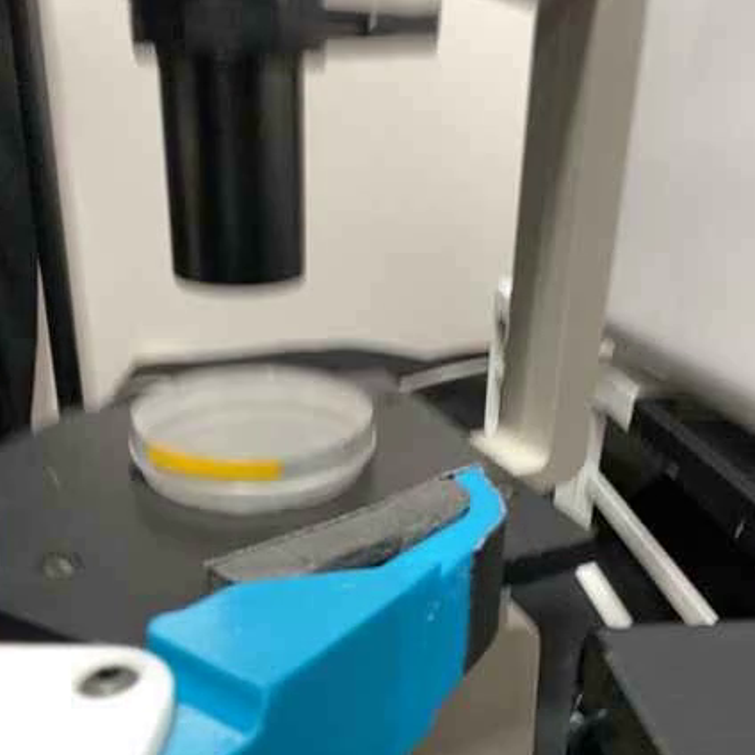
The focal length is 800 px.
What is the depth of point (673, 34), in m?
0.400
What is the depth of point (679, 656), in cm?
24.9
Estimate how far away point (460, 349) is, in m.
1.100
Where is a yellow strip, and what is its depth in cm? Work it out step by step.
Pixel: (164, 458)
Opposite edges: (149, 458), (280, 473)
Size in pixels = sqrt((280 - 149)^2 + (473 - 458)^2) = 132 px
True size ≈ 4.7 cm
Distance = focal length * true size / size in pixels = 800 * 4.7 / 132 = 28.5 cm
